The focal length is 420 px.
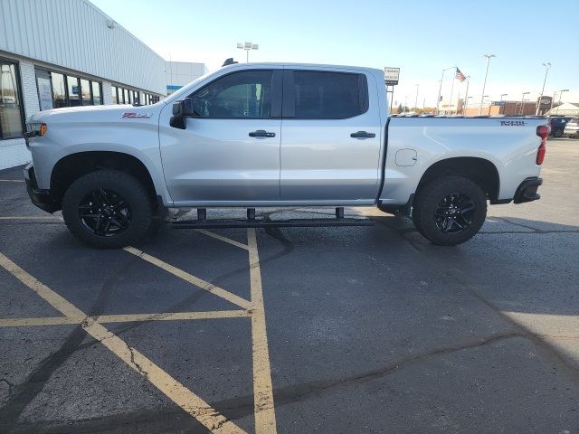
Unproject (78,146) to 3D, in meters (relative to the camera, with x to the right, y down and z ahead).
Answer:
(-2.31, -0.77, 4.54)

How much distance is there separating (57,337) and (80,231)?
6.68 feet

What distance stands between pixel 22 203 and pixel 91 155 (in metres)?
3.59

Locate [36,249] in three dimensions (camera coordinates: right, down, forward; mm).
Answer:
(-3051, 387, 5016)

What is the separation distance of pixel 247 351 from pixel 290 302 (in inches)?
34.6

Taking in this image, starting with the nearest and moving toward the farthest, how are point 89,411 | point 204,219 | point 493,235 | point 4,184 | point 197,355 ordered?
point 89,411
point 197,355
point 204,219
point 493,235
point 4,184

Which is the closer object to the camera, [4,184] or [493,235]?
[493,235]

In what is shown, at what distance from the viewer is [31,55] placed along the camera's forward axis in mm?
11289

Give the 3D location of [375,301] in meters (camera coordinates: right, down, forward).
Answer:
(0.81, 0.79, 3.88)

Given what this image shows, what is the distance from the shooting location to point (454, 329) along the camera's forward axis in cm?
339

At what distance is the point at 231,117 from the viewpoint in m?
4.73

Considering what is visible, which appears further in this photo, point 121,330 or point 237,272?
point 237,272

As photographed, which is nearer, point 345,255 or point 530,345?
point 530,345

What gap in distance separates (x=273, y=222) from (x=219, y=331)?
6.26 ft

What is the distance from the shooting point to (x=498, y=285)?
433cm

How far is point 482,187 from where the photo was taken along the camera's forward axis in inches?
221

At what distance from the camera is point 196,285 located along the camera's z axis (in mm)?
4129

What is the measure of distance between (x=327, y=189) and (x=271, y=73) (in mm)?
1505

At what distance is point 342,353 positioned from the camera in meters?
3.02

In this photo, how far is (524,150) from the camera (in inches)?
203

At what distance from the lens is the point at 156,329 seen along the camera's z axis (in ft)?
10.7

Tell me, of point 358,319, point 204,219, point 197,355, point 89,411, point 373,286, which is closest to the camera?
point 89,411

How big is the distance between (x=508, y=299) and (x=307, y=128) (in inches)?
108
